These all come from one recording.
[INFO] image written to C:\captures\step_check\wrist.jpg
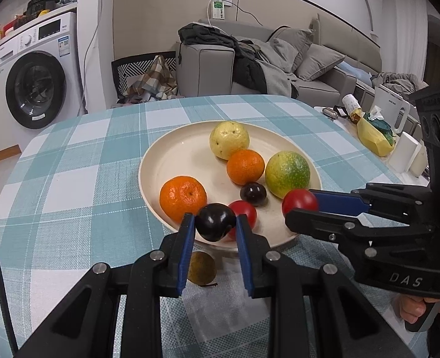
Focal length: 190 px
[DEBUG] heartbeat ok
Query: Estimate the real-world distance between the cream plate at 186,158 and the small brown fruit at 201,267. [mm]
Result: 134 millimeters
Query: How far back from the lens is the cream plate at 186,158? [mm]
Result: 220 millimeters
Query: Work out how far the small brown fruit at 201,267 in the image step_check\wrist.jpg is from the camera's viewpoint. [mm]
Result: 120 millimeters
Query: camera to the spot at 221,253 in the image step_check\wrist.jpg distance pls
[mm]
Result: 147 millimeters
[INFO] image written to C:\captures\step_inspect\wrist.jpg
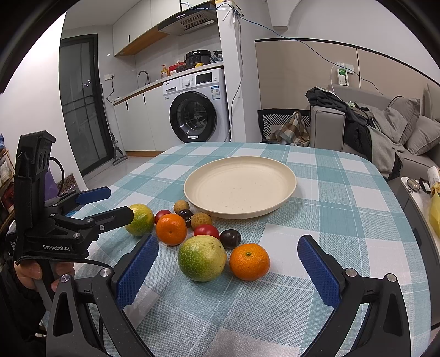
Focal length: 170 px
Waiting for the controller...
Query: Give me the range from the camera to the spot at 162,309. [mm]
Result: 133 millimeters
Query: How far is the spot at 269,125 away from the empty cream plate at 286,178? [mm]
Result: 1558 millimeters
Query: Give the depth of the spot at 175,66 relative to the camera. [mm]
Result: 1588 millimeters
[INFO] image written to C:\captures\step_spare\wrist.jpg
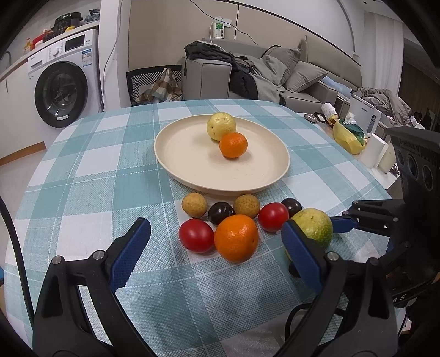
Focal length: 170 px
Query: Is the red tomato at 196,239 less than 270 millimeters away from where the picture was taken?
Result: yes
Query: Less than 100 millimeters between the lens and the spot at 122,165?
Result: no
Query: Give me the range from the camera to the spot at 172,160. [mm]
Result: 215 millimeters
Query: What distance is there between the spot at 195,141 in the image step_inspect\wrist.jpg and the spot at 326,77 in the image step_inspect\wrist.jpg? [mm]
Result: 1490 millimeters
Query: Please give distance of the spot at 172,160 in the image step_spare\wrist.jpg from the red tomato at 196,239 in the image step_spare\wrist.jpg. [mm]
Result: 119 millimeters
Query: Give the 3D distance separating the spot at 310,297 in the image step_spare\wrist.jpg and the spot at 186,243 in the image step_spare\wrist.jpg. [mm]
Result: 122 millimeters
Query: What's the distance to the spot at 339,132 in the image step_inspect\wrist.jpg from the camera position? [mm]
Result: 801 millimeters
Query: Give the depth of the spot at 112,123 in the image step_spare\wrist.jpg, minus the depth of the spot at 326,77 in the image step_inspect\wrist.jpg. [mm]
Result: -923 millimeters
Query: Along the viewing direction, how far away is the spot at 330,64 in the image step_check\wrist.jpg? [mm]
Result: 1182 millimeters
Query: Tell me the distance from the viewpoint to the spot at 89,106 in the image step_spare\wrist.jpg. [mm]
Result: 839 millimeters
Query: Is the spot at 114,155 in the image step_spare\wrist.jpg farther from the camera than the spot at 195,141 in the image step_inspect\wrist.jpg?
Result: no
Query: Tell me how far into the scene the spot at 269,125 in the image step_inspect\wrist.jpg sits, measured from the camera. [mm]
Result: 1674 millimeters
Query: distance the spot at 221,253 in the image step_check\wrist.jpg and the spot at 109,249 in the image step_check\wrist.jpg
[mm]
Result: 94 millimeters
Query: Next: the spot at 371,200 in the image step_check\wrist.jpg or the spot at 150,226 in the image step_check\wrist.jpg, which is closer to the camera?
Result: the spot at 371,200 in the image step_check\wrist.jpg
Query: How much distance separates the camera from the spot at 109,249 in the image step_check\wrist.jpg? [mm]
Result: 133 millimeters
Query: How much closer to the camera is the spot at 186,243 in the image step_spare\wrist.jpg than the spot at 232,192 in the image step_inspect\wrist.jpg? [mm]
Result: 172 millimeters
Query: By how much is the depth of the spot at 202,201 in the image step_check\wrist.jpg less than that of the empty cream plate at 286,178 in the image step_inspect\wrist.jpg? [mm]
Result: 157 millimeters
